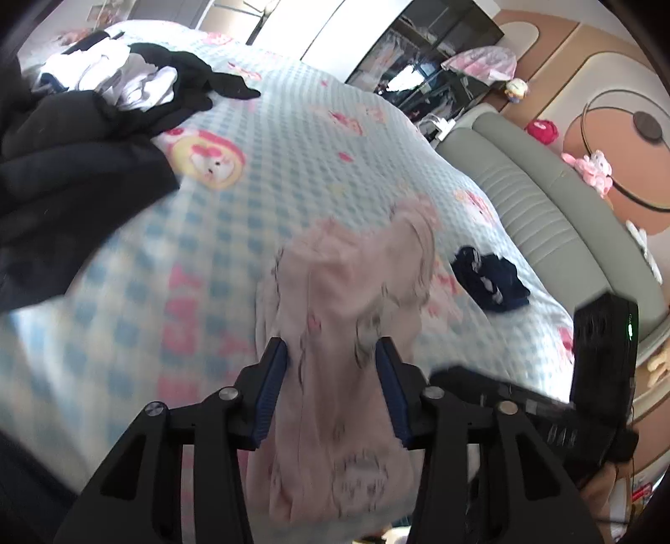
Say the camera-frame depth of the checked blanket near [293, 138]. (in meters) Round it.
About 0.42 m
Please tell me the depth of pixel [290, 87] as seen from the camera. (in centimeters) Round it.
About 67 cm
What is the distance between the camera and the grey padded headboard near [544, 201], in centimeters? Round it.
About 74 cm
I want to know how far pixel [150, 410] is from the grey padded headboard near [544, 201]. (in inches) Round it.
About 48 in
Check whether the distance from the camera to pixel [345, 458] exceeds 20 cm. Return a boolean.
False
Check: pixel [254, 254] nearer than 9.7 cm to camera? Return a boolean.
False
